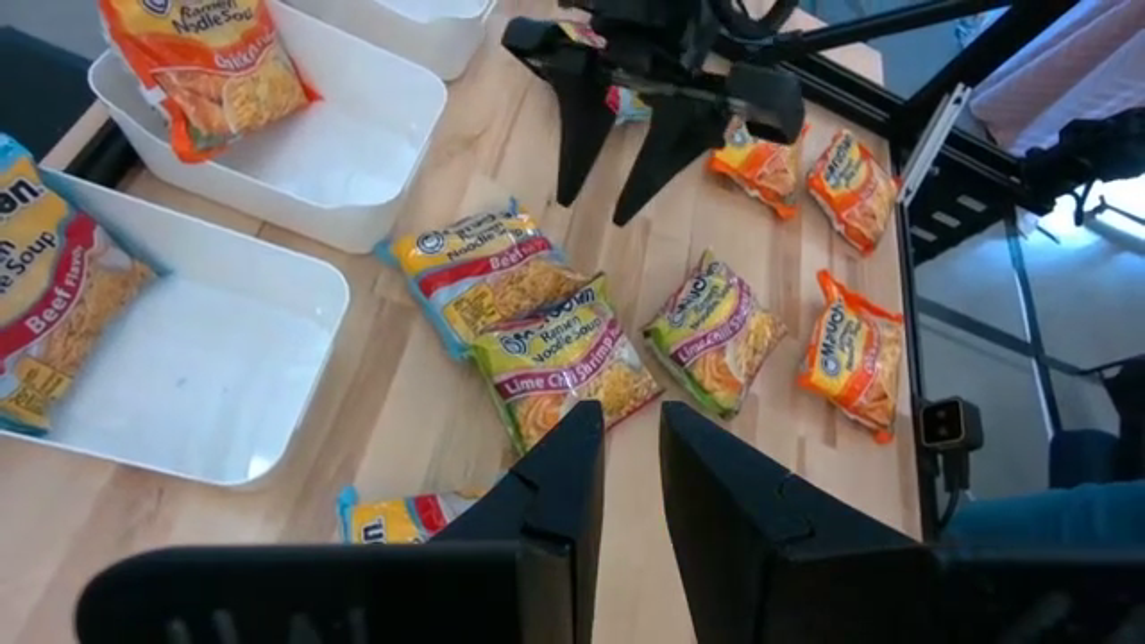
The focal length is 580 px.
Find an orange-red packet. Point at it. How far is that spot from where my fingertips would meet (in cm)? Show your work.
Where the fingertips would meet: pixel (631, 428), depth ~ 11.0 cm
Orange-red packet: pixel (852, 186), depth ~ 66.0 cm
Forward = object depth - fingertip depth = 66.0 - 11.0 = 55.0 cm
Right of the fingertips ~ 30.5 cm
Down from the fingertips ~ -18.0 cm
Distance = sqrt(forward**2 + right**2 + down**2) = sqrt(55.0**2 + 30.5**2 + (-18.0)**2) = 65.4 cm
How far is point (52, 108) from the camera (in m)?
1.186
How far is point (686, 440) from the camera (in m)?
0.087
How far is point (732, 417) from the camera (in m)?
0.493
